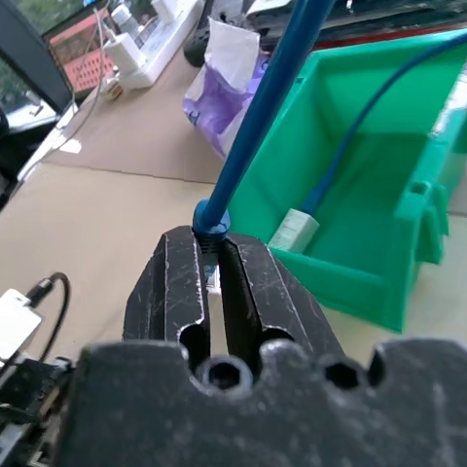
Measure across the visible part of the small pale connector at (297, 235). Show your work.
Physical span ≈ 2.4 cm
Edges: (280, 225), (309, 243)
Apparent span = sqrt((309 - 280)^2 + (243 - 225)^2) = 34 px
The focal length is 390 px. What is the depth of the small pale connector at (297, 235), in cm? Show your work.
Depth = focal length * physical span / apparent span = 390 * 2.4 / 34 = 27.5 cm
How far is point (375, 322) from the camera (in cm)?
20.7
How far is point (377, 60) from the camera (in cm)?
24.5
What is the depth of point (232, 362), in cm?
6.1
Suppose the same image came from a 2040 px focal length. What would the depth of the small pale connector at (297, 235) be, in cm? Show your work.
Depth = focal length * physical span / apparent span = 2040 * 2.4 / 34 = 144.0 cm
